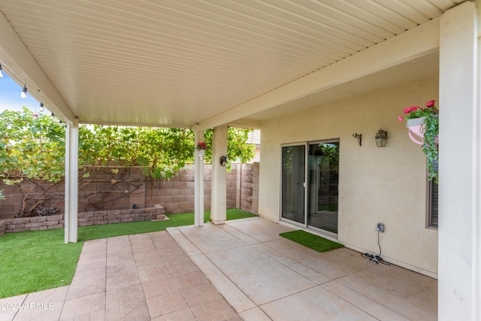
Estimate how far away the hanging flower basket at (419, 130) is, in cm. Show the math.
Opposite edges: (408, 136), (438, 136)
Real span: about 23.9 cm
Span in the image = 438 - 408 = 30 px
Focal length: about 240 px
Distance from the camera = focal length * real span / span in the image = 240 * 23.9 / 30 = 191.2 cm
